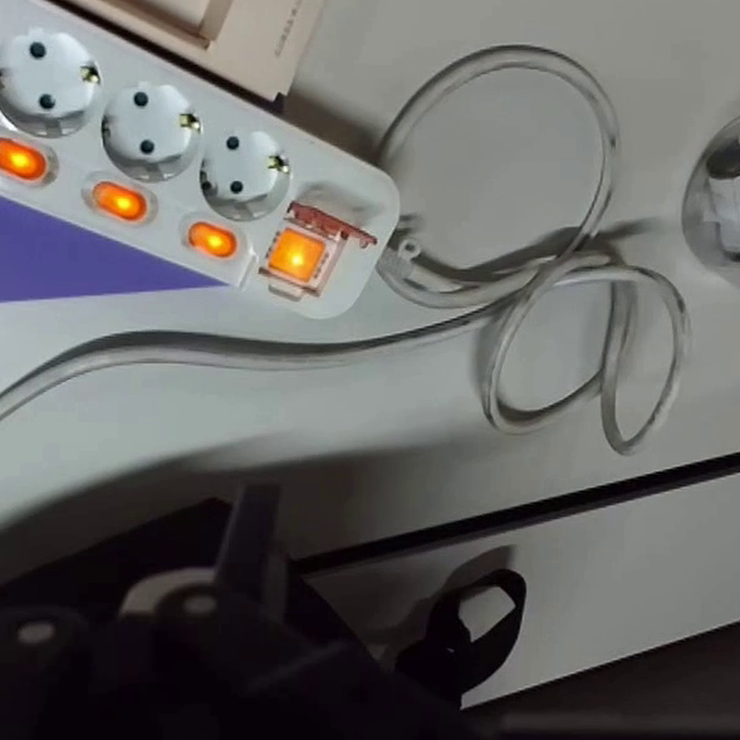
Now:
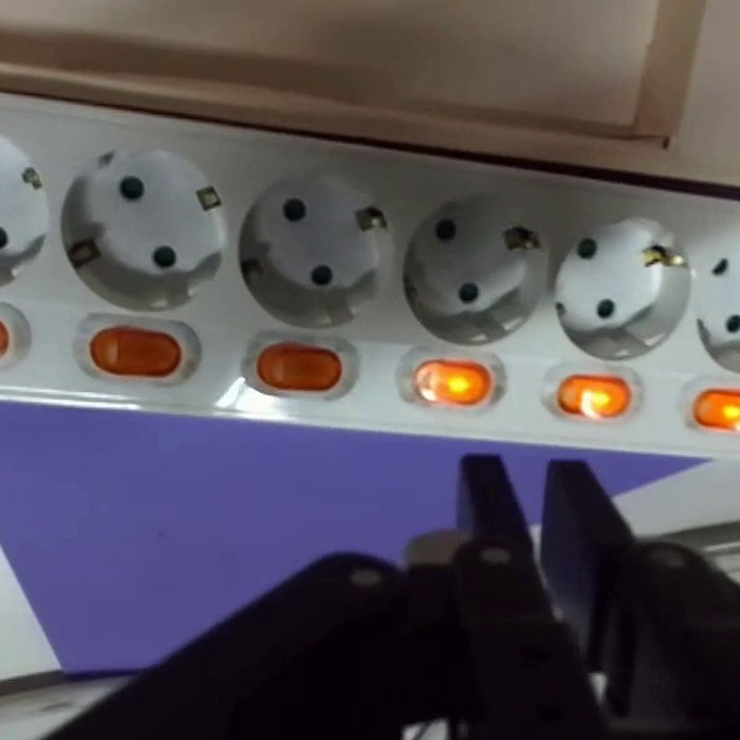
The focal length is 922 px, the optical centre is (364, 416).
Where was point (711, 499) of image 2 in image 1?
[210, 314]
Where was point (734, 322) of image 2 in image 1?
[236, 186]
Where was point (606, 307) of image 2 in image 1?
[147, 145]
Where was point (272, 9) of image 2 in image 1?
out of view
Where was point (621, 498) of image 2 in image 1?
[145, 295]
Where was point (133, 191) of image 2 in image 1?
out of view
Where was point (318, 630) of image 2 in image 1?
on the gripper
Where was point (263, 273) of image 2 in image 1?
out of view
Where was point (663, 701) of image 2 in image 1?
on the gripper
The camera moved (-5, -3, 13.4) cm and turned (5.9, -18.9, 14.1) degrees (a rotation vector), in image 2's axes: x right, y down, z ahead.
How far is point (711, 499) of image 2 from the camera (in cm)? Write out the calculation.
In image 1: (210, 314)
Lens distortion: small
With the camera's turn undone = (210, 314) rotated by (-5.9, 18.9, -14.1) degrees = (506, 412)
Shift in x = 506 − 711 = -205 px
Pixels from centre = 506 − 364 = 142 px
Depth = (focal length × move right − pixels from centre × move ahead) / shift = (922 × (-5) − 142 × 13.4) / (-205) = (-4610 − 1902.8) / (-205) = -6512.8 / (-205) = 31.8 cm
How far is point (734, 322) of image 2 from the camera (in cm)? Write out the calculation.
In image 1: (236, 186)
Lens distortion: small
With the camera's turn undone = (236, 186) rotated by (-5.9, 18.9, -14.1) degrees = (500, 284)
Shift in x = 500 − 734 = -234 px
Pixels from centre = 500 − 364 = 136 px
Depth = (focal length × move right − pixels from centre × move ahead) / shift = (922 × (-5) − 136 × 13.4) / (-234) = (-4610 − 1822.4) / (-234) = -6432.4 / (-234) = 27.5 cm
